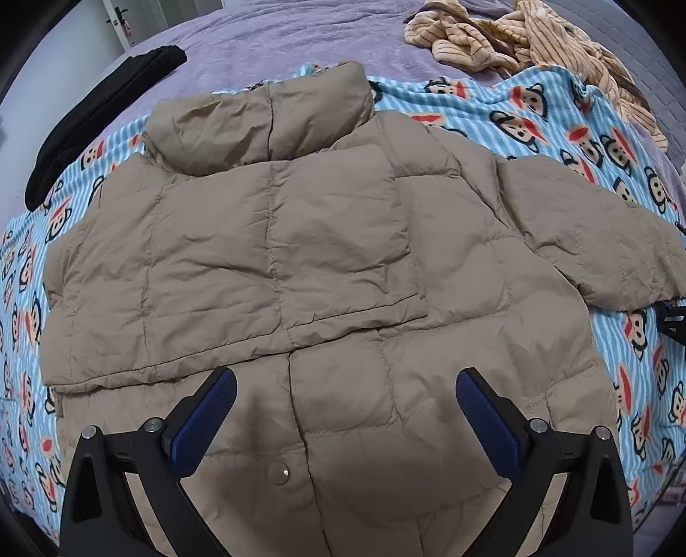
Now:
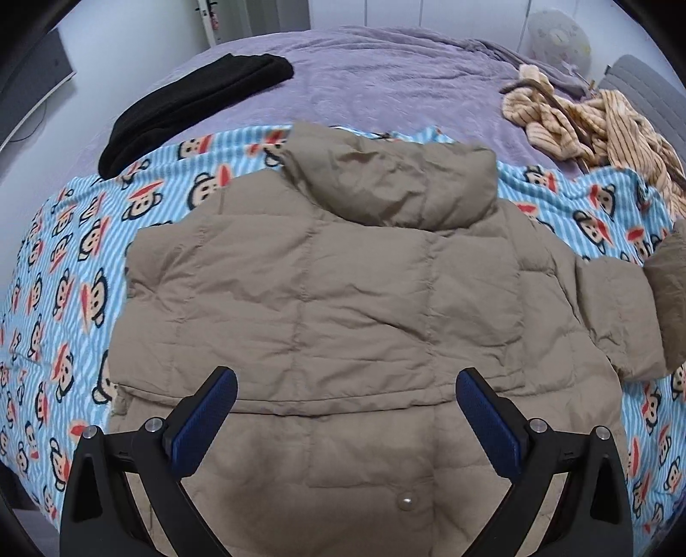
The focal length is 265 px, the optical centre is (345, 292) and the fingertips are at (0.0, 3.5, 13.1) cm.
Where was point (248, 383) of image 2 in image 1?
[114, 356]
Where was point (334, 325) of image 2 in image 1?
[172, 281]
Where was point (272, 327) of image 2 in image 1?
[126, 297]
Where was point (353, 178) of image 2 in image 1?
[195, 134]
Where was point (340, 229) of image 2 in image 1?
[185, 186]
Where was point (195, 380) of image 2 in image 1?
[84, 363]
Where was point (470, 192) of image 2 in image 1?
[325, 108]
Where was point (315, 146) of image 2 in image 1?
[163, 118]
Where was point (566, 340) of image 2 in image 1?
[487, 249]
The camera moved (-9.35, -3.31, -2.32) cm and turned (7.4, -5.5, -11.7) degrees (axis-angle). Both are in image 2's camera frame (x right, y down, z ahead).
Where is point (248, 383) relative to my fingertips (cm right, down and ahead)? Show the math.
In image 1: (114, 356)
Lens distortion: too large to triangulate
Depth ~ 16.9 cm
Right of the camera ~ -6.7 cm
Down from the camera ~ 6.4 cm
Offset = (right, down, depth) - fingertips = (-6.7, 6.4, 16.9) - (0.0, 3.5, 13.1) = (-6.7, 2.9, 3.8) cm
Is that point where the fingertips would close? no
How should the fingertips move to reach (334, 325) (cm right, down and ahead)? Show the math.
In image 1: (172, 281)
Lens distortion: too large to triangulate
Depth ~ 18.5 cm
Right of the camera = (x - centre x) * depth / focal length = (334 - 345) * 18.5 / 265 = -0.8 cm
Down from the camera = (y - centre y) * depth / focal length = (325 - 292) * 18.5 / 265 = 2.3 cm
Offset = (right, down, depth) - fingertips = (-0.8, 2.3, 18.5) - (0.0, 3.5, 13.1) = (-0.8, -1.2, 5.4) cm
Is that point where the fingertips would close? no
